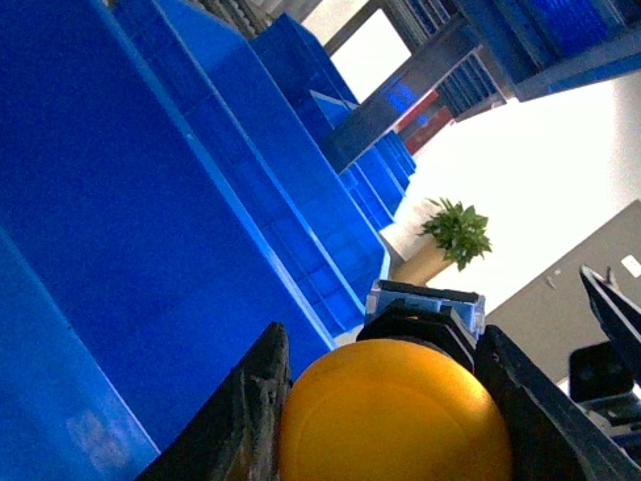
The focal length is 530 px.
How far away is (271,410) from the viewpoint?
77 millimetres

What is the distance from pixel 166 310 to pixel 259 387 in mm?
348

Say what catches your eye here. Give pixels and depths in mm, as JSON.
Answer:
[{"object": "round yellow cap", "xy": [396, 436], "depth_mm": 79}]

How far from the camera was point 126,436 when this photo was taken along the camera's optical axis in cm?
39.1

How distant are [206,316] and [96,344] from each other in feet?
0.30

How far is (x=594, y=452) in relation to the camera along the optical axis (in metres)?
0.07

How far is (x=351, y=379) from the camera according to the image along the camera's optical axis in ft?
0.27

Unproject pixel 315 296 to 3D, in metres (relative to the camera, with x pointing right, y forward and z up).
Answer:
(-0.005, 0.584, -0.062)

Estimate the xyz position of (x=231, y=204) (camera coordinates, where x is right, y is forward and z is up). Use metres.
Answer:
(-0.064, 0.384, 0.026)

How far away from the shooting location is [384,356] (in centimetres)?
8.3

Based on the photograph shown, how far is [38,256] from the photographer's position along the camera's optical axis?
414mm

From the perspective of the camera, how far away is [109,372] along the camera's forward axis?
0.42 metres

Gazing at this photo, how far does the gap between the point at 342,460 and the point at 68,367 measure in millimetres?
367

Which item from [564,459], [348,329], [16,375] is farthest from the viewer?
[348,329]

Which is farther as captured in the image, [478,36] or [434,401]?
[478,36]

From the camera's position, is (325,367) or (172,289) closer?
(325,367)

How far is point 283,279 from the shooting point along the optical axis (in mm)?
387

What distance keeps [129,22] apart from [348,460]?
0.60m
